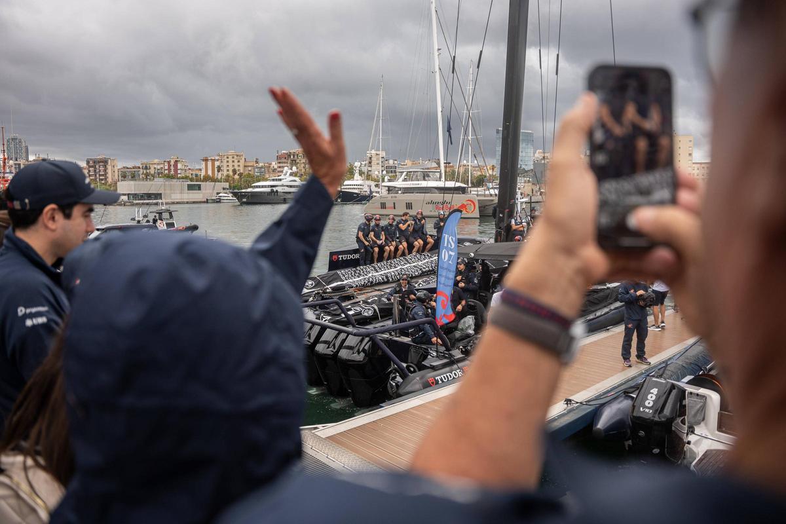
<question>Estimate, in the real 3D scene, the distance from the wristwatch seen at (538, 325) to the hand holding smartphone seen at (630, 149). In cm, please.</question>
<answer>18.6</answer>
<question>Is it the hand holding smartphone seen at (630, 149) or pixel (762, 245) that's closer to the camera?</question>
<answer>pixel (762, 245)</answer>
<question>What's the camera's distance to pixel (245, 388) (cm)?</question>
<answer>70.7</answer>
